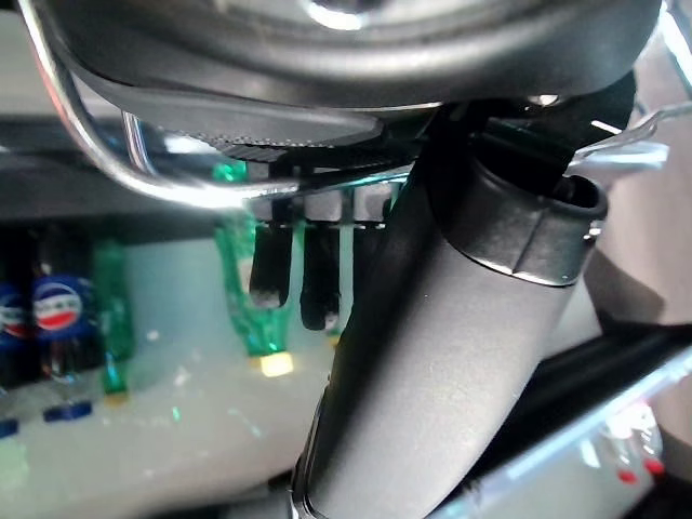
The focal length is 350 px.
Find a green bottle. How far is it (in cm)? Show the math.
Pixel: (119, 345)
Edge pixels: (108, 240), (121, 401)
Apparent size = √((121 − 108)² + (401 − 240)²) = 162 px
Actual size ≈ 22.3 cm
Depth = focal length × actual size / apparent size = 350 × 22.3 / 162 = 48.2 cm
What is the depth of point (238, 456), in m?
0.537
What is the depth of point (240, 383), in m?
0.560
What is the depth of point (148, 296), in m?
0.538
